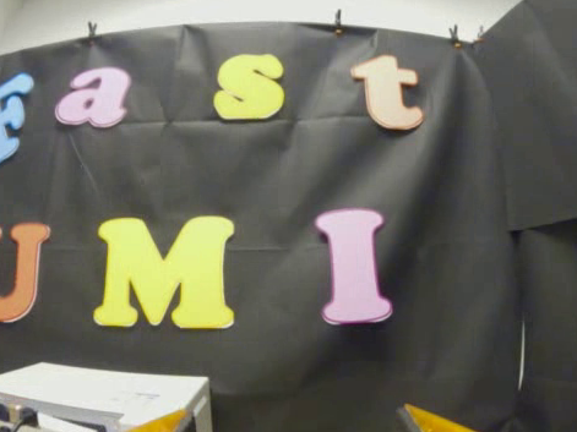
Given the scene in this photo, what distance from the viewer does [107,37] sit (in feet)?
3.500

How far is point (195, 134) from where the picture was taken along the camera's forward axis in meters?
1.001

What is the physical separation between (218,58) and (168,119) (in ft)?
0.870

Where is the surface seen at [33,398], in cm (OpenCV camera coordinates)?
(-42.8, 32.9, 48.9)

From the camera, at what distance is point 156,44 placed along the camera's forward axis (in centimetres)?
106.7

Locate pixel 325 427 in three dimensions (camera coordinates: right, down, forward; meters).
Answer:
(0.089, 0.553, 0.793)

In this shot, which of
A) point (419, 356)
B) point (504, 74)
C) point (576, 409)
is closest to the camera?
point (576, 409)

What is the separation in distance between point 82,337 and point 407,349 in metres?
0.790

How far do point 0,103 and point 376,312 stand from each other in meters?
1.328

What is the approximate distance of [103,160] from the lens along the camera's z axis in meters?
0.964

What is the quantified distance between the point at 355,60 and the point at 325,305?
809 millimetres

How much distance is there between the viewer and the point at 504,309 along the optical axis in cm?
88.9

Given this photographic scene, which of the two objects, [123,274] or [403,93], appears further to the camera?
[403,93]

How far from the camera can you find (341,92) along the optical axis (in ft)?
3.468

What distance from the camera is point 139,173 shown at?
0.960m

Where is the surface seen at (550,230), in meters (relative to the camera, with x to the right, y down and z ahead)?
(0.632, 0.019, 0.804)

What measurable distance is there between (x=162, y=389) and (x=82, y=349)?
32.7cm

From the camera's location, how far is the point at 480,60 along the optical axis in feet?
3.614

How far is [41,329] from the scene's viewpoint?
815 mm

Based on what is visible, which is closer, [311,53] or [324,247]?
[324,247]

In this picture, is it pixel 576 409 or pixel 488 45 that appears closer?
pixel 576 409

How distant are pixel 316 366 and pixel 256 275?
0.274 m

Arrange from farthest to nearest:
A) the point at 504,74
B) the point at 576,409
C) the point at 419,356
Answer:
the point at 504,74 → the point at 419,356 → the point at 576,409
